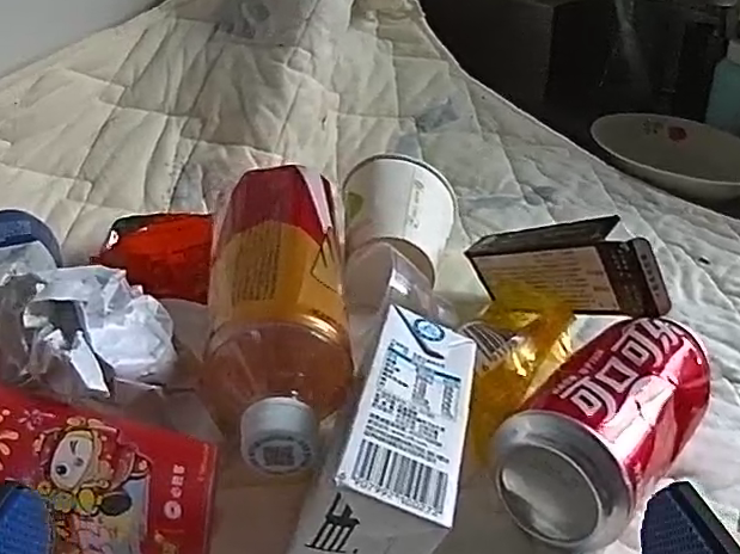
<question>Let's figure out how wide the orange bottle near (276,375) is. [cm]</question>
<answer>5.9 cm.</answer>
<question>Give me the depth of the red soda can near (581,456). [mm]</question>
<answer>254 mm.</answer>
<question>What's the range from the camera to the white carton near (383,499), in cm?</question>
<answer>22.3 cm.</answer>
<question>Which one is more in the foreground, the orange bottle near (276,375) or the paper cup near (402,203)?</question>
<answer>The orange bottle.</answer>
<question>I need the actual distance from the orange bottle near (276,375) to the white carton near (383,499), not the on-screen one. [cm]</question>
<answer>8.9 cm.</answer>
